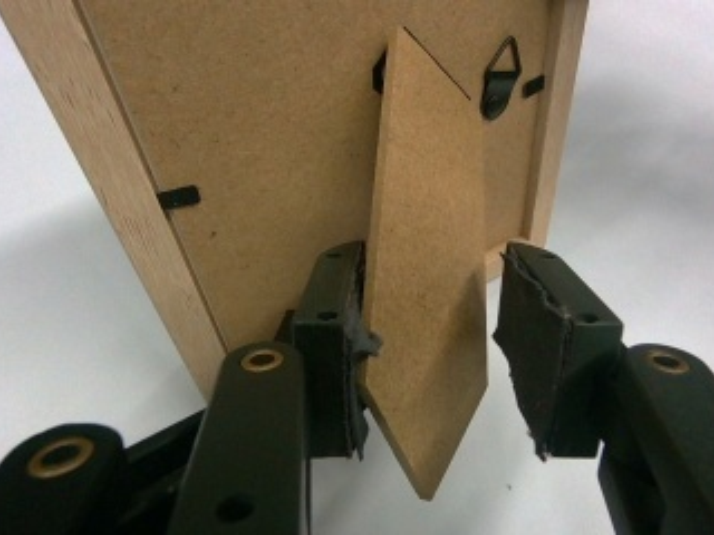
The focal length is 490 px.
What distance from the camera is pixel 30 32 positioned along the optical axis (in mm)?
82

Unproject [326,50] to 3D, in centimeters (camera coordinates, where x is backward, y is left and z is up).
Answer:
(-10.6, 0.6, 4.8)

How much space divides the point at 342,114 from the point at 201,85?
33 mm

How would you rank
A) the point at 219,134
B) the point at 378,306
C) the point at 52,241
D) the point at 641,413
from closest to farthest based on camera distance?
1. the point at 641,413
2. the point at 378,306
3. the point at 219,134
4. the point at 52,241

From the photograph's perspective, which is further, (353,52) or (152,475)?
(353,52)

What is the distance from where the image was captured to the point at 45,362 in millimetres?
149

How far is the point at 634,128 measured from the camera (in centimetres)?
23.2

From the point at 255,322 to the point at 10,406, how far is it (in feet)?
0.27

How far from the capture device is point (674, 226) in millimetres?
196

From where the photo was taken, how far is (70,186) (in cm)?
18.8

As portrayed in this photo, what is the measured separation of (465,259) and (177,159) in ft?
0.20

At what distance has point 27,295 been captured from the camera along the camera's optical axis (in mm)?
161

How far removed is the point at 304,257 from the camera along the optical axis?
0.13m

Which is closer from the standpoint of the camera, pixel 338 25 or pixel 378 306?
pixel 378 306

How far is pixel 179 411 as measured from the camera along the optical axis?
0.14 m

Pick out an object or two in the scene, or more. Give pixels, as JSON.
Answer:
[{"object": "black hanger ring", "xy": [498, 72]}]

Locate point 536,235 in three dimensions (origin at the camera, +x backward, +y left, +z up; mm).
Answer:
(-174, -66, 12)

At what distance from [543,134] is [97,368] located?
155mm
